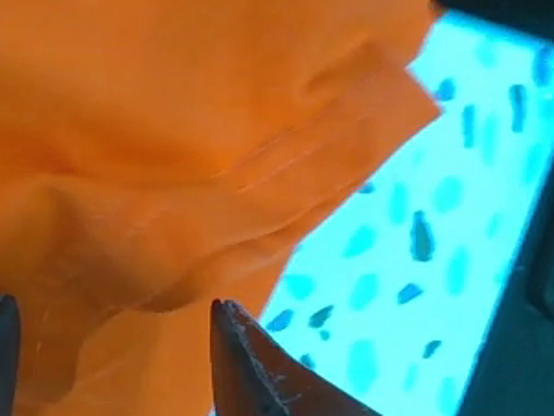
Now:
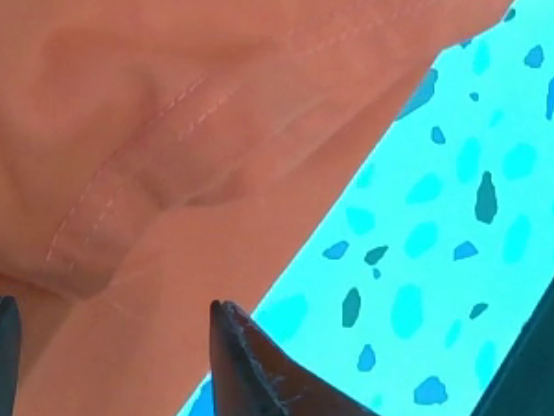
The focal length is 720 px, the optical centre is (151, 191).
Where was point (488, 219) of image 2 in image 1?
[427, 257]
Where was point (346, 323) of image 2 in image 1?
hidden
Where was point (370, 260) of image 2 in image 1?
[317, 323]
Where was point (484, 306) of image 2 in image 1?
[437, 343]
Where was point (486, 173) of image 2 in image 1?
[418, 213]
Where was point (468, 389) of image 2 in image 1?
out of view
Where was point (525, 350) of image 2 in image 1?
[483, 377]
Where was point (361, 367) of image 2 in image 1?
out of view
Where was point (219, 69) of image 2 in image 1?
[128, 171]
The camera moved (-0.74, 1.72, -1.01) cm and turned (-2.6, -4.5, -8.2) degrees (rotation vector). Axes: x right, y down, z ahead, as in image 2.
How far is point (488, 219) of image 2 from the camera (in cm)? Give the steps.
Same point in image 1: (427, 257)
Lens distortion: small
Without the rotation = (427, 257) rotated by (2.6, 4.5, 8.2) degrees = (482, 270)
Parallax in y = 270 - 219 = 51 px
Pixels from centre = 270 - 191 = 79 px
Depth = (focal length * move down - pixels from centre * move ahead) / parallax = (720 * 1.72 - 79 * (-1.01)) / 51 = (1238.4 - (-79.79)) / 51 = 1318.19 / 51 = 25.8 cm
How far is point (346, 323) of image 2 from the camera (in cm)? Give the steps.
Same point in image 1: hidden, so can't triangulate
Depth by eye: about 23.5 cm
